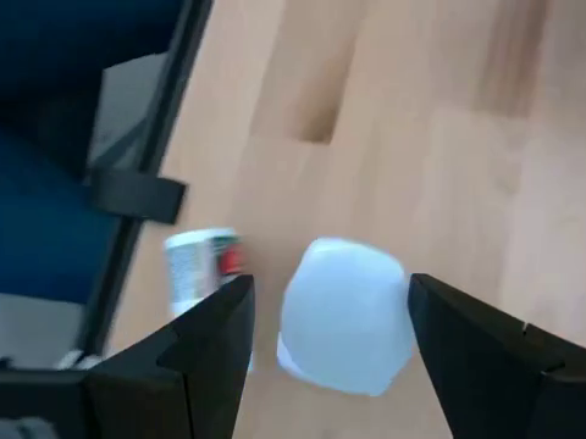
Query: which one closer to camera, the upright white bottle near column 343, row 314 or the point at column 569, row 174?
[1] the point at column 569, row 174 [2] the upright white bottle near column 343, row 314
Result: 2
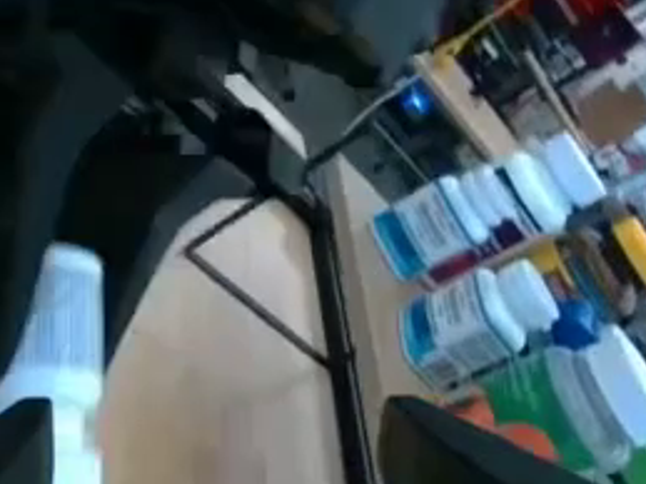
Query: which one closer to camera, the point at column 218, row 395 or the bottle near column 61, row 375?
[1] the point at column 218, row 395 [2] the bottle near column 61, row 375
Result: 2
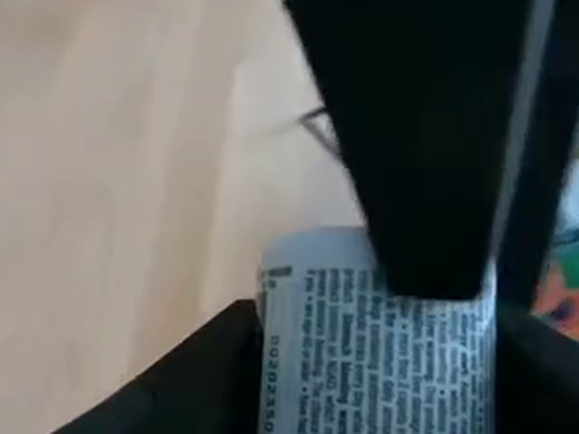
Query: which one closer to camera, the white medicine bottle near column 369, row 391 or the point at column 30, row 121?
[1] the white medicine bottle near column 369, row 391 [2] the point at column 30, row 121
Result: 1
